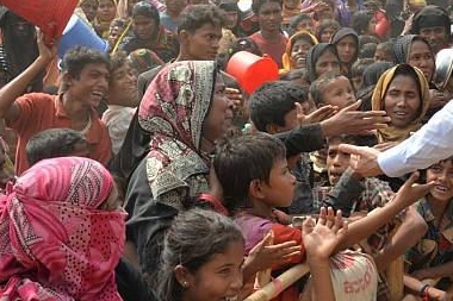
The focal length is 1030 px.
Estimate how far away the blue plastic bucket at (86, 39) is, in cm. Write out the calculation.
Edges: (57, 47), (108, 47)
Real size ~ 27.9 cm
Apparent size = 108 - 57 = 51 px
Depth = focal length * real size / apparent size = 1030 * 27.9 / 51 = 563.5 cm
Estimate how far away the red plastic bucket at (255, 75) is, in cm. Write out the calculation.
Edges: (237, 51), (264, 83)
Real size ~ 21.7 cm
Apparent size = sqrt((264 - 237)**2 + (83 - 51)**2) = 42 px
Depth = focal length * real size / apparent size = 1030 * 21.7 / 42 = 532.2 cm
